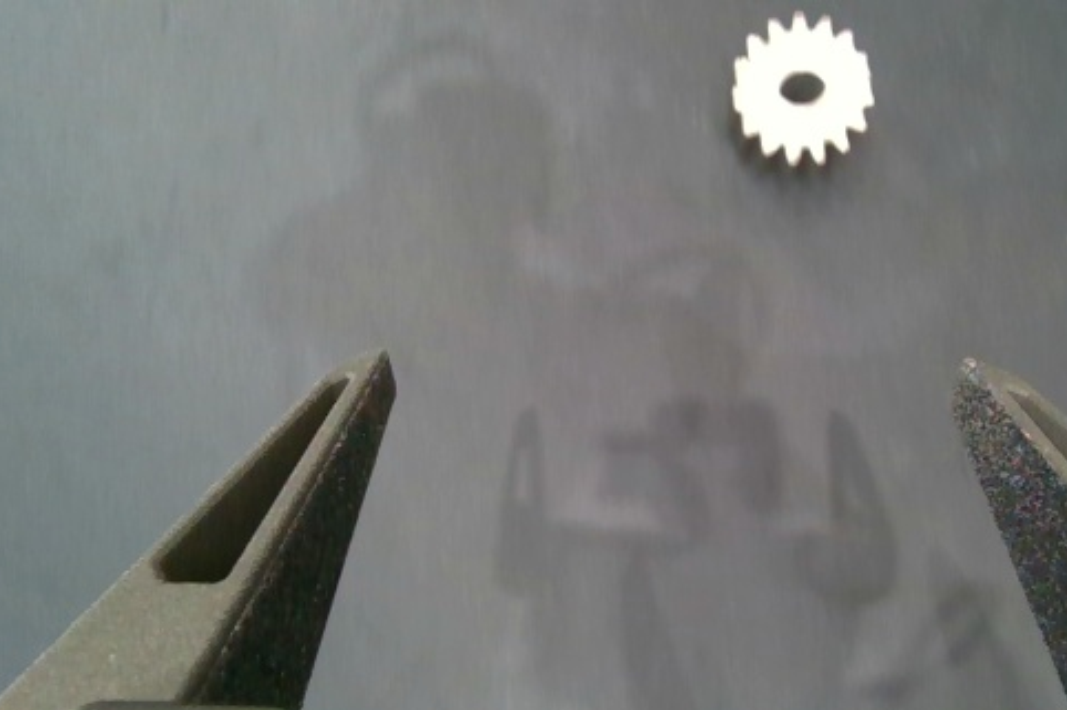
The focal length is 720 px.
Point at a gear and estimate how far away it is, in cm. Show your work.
Pixel: (802, 91)
Edge pixels: (734, 98), (868, 78)
Size in pixels = √((868 - 734)² + (98 - 78)²) = 135 px
Physical size ≈ 4.2 cm
Depth = focal length · physical size / size in pixels = 720 · 4.2 / 135 = 22.4 cm
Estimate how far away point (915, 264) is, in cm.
24.4
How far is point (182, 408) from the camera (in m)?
0.256
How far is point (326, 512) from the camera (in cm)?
9.5
